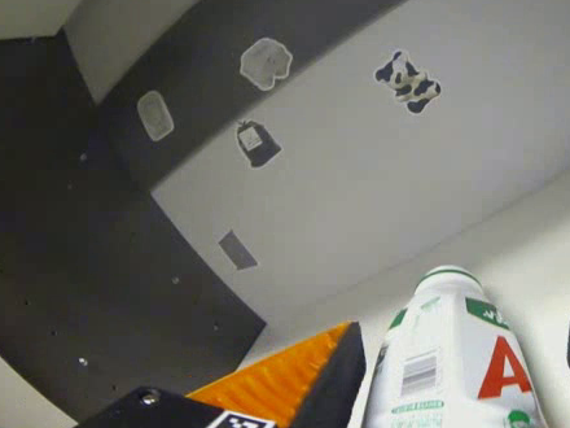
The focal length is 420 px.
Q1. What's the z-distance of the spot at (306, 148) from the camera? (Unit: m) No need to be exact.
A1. 0.38 m.

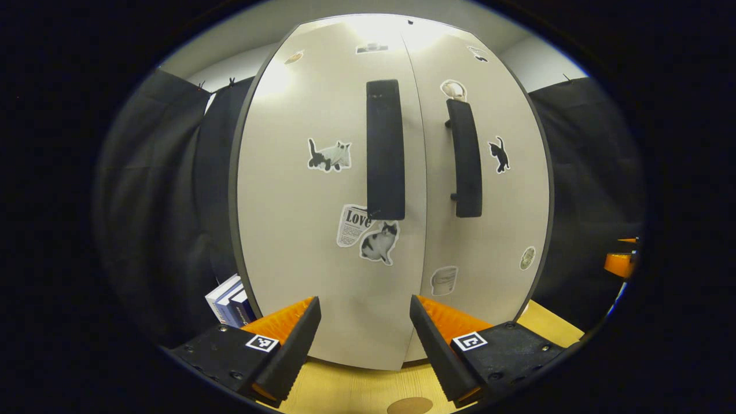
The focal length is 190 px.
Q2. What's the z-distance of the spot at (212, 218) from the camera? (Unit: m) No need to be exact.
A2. 0.65 m.

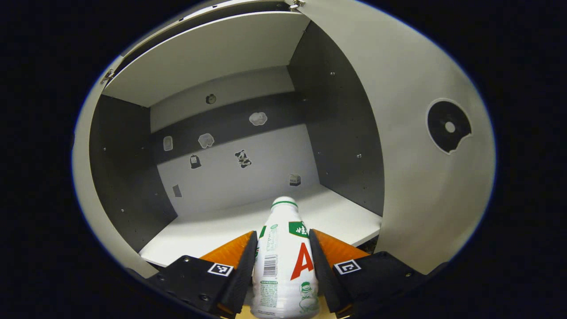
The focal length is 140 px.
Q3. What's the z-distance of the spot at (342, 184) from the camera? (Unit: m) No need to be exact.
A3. 0.28 m.

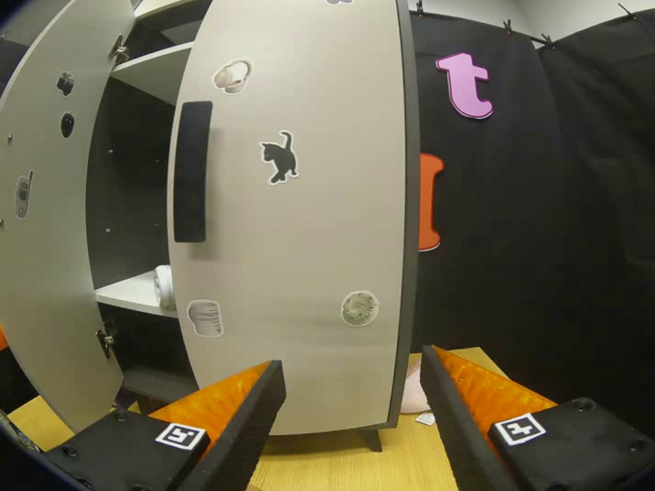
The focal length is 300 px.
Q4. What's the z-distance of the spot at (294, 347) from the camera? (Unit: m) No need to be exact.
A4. 0.32 m.

